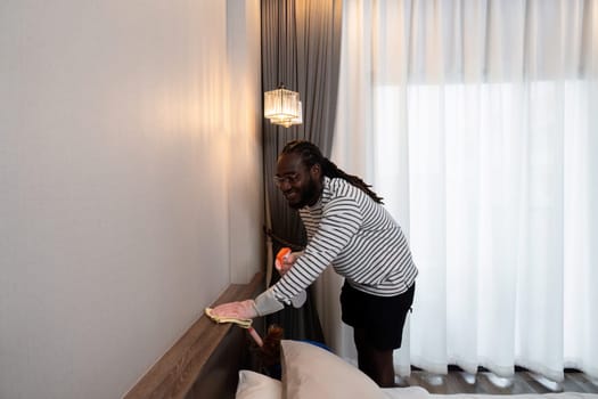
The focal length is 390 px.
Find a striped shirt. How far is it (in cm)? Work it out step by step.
Location: (350, 245)
Edges: (308, 238), (410, 253)
Apparent size = sqrt((410 - 308)^2 + (253 - 238)^2) = 103 px
Real size ≈ 42.7 cm
Depth = focal length * real size / apparent size = 390 * 42.7 / 103 = 161.7 cm
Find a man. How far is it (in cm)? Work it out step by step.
Location: (350, 255)
Edges: (295, 141), (393, 383)
Apparent size = sqrt((393 - 295)^2 + (383 - 141)^2) = 261 px
Real size ≈ 109.1 cm
Depth = focal length * real size / apparent size = 390 * 109.1 / 261 = 163.0 cm
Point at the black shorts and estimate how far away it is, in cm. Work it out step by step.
Location: (377, 315)
Edges: (341, 301), (403, 325)
Apparent size = sqrt((403 - 341)^2 + (325 - 301)^2) = 66 px
Real size ≈ 30.2 cm
Depth = focal length * real size / apparent size = 390 * 30.2 / 66 = 178.5 cm
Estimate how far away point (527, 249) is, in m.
2.509
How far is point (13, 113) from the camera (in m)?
0.700
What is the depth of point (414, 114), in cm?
256.5
